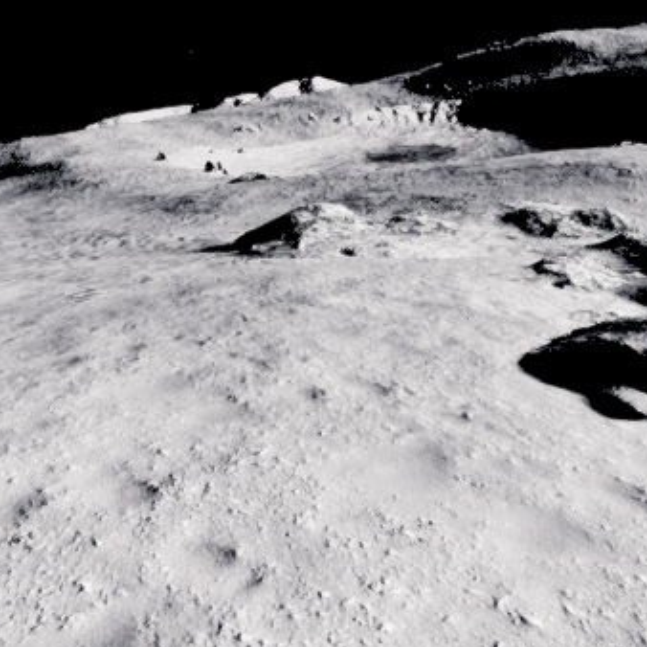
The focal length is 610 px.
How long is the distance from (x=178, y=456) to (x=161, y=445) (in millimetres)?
379

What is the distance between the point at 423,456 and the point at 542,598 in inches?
97.0

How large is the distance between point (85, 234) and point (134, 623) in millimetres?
58752

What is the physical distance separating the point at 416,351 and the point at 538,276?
1245cm

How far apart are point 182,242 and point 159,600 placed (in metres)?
43.5

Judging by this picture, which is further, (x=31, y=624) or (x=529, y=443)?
(x=529, y=443)

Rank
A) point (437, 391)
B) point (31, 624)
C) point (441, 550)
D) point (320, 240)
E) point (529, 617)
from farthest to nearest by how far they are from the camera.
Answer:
point (320, 240), point (437, 391), point (441, 550), point (529, 617), point (31, 624)

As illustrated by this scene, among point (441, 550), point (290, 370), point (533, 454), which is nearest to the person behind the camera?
point (441, 550)

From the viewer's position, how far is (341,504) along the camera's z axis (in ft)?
18.5

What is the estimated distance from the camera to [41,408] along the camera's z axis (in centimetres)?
785

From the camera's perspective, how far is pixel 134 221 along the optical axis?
65757 millimetres

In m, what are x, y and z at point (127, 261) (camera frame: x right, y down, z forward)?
(-10.08, -3.00, 31.92)

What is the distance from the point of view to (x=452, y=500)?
5.82m

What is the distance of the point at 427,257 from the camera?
90.2ft

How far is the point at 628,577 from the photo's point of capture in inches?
188

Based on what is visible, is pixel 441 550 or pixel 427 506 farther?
pixel 427 506

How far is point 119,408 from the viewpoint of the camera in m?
7.81

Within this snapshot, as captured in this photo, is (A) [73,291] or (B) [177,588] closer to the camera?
(B) [177,588]

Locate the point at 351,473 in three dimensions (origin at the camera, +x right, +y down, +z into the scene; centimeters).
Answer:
(29, 159, 626)

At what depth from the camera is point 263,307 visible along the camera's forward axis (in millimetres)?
14907

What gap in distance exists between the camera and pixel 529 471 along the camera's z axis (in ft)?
21.4

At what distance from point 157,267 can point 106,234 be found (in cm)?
3316

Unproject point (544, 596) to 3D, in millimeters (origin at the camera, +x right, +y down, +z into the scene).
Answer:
(1684, 2084, 4455)
